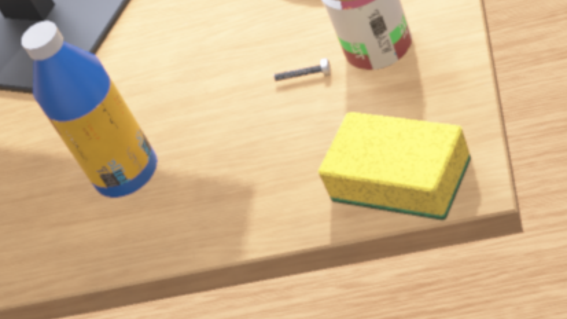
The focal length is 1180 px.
farther item, the jar near column 364, row 7 vs the spot at column 8, row 11: spot at column 8, row 11
estimated 3D distance, the sponge near column 396, row 165 to the jar near column 364, row 7 (inches): 5.8
the sponge near column 396, row 165 z-depth (inches): 35.2
